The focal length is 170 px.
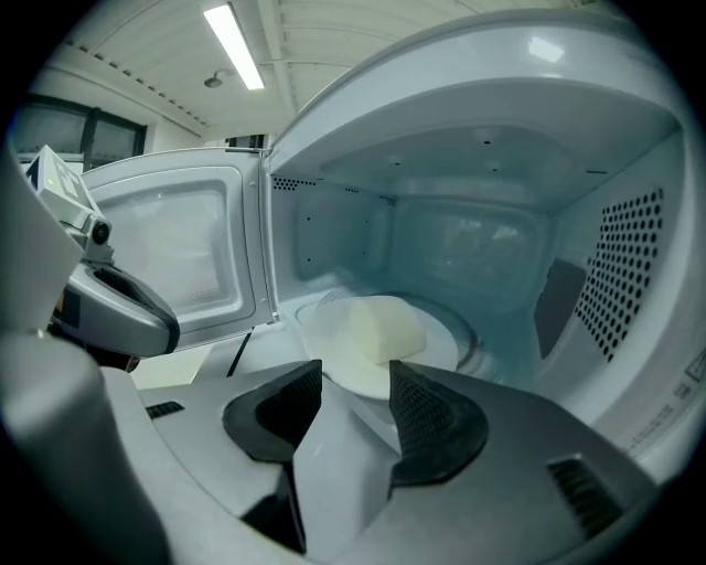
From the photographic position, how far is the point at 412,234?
0.33 m

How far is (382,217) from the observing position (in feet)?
1.08

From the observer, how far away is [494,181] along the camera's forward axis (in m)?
0.15

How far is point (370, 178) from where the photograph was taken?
0.23 metres

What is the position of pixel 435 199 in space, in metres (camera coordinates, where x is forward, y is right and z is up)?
(0.267, 0.145, 0.149)

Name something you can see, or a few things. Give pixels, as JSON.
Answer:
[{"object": "plate", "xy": [335, 351]}]

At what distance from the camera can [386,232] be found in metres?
0.35

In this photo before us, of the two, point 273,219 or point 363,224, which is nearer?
point 273,219

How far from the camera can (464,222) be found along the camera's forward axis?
0.803 feet

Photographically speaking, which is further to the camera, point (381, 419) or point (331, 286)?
point (331, 286)

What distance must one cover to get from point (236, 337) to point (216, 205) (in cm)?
19.2

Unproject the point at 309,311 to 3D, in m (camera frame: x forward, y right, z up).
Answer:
(0.223, -0.064, -0.043)

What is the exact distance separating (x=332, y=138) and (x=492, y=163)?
157 mm

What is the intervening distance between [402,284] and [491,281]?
167mm

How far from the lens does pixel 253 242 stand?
7.38 inches

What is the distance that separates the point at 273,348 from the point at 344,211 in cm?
24.3

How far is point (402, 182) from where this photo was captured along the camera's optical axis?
24.9 centimetres

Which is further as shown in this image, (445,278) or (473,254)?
(445,278)
